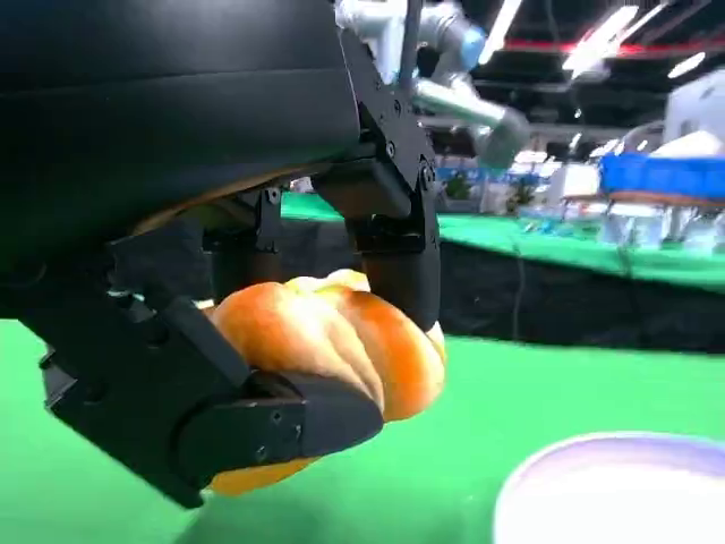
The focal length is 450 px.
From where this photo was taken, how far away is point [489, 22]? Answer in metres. About 4.196 metres.
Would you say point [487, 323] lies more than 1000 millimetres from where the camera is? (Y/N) N
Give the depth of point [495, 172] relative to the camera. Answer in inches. 57.7 inches or so.
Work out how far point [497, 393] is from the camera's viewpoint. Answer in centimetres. Roughly 34.3 centimetres from the viewpoint.
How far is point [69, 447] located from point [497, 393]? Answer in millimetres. Around 280 millimetres.
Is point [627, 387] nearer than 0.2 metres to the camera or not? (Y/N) N
